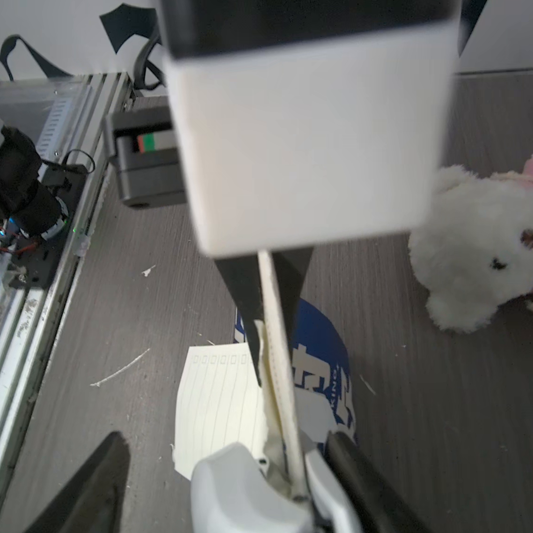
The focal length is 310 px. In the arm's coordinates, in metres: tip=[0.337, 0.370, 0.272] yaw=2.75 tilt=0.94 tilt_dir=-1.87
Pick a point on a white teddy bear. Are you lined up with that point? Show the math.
White teddy bear: pixel (507, 238)
Going straight down, the gripper lands at: (266, 443)
Offset right in the picture: about 0.213 m
Offset up in the picture: about 0.145 m
Picture right, in the arm's axes = (cos(yaw), sin(yaw)) = (cos(2.75), sin(2.75)) = (-0.924, 0.382)
Picture up, in the arm's axes = (-sin(yaw), cos(yaw)) = (-0.382, -0.924)
Move = offset right * picture right + offset up * picture up = 0.213 * (-0.924, 0.382) + 0.145 * (-0.382, -0.924) = (-0.252, -0.053) m
Goal = tip + move = (0.337, 0.370) + (-0.252, -0.053) = (0.085, 0.317) m
Length of the move = sqrt((-0.252)^2 + (-0.053)^2) = 0.258 m
Lined up (within 0.02 m)? 0.258 >= 0.02, so no
